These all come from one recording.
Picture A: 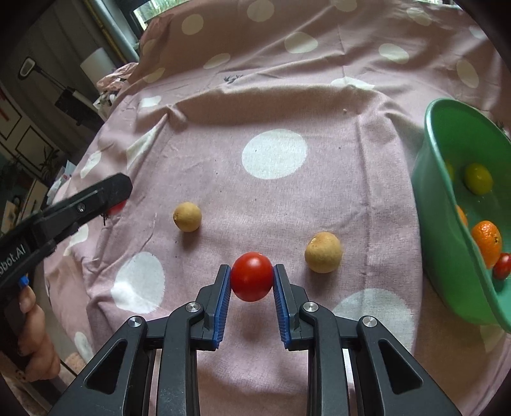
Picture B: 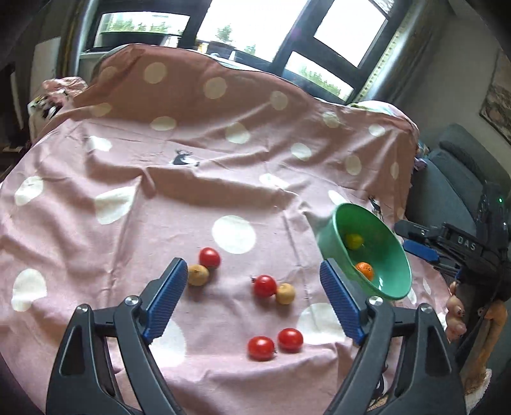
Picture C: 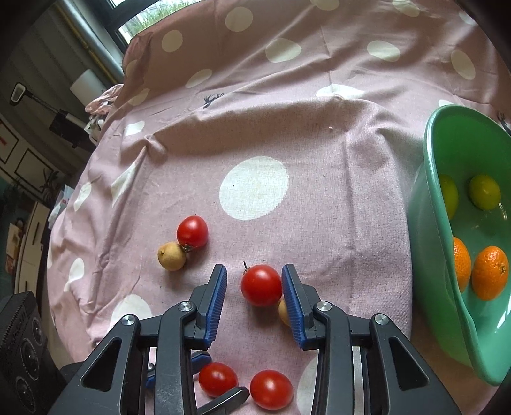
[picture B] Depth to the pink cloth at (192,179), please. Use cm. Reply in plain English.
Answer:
From where the picture was taken, the pink cloth at (192,179) is about 30.0 centimeters away.
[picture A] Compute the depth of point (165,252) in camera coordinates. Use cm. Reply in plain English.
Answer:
The z-distance from the camera to point (165,252) is 17.5 centimeters.
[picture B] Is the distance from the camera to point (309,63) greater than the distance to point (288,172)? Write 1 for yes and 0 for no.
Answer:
1
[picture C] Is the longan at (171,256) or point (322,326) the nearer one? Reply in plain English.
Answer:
Between the longan at (171,256) and point (322,326), the one that comes first in depth is point (322,326).
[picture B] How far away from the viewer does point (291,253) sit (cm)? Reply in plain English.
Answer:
The depth at point (291,253) is 29.1 centimeters.
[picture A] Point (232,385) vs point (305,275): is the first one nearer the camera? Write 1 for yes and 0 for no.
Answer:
1
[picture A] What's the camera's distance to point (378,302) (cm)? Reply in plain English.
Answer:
From where the picture was taken, point (378,302) is about 10.0 centimeters away.
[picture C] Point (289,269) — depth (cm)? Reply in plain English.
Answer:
Point (289,269) is at a depth of 10.8 centimeters.
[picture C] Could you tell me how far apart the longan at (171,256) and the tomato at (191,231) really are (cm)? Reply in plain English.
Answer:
In the real scene, the longan at (171,256) and the tomato at (191,231) are separated by 2.7 centimeters, point to point.
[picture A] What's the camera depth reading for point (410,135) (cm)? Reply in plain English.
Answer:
The camera's distance to point (410,135) comes out to 14.0 centimeters.
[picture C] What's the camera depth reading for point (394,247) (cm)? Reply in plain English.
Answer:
Point (394,247) appears at a camera distance of 9.8 centimeters.
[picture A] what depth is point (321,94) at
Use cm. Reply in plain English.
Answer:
Looking through the camera, point (321,94) is about 18.4 centimeters away.
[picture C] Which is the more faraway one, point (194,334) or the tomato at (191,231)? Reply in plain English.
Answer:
Seen from the camera, of point (194,334) and the tomato at (191,231) the further one is the tomato at (191,231).
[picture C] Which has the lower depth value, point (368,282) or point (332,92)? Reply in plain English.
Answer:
In the depth comparison of point (368,282) and point (332,92), the closer one is point (368,282).
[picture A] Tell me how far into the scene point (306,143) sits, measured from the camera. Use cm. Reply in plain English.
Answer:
The range from the camera to point (306,143) is 19.0 centimeters.
